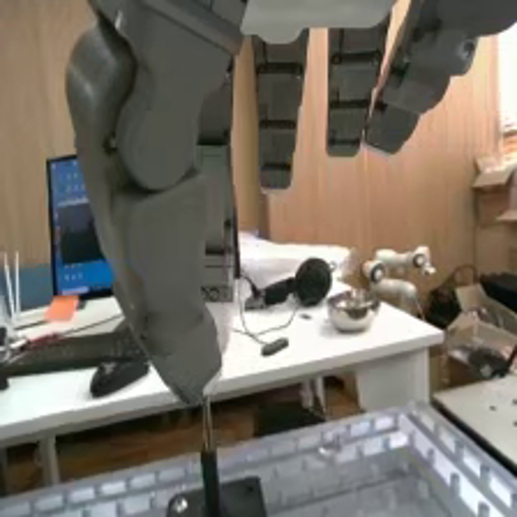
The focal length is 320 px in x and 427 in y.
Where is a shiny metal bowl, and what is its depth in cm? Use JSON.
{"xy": [354, 310], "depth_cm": 68.4}
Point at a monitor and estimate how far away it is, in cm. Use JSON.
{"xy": [79, 266], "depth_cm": 90.1}
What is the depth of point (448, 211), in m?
2.777
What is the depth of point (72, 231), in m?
0.905
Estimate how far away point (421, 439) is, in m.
0.268
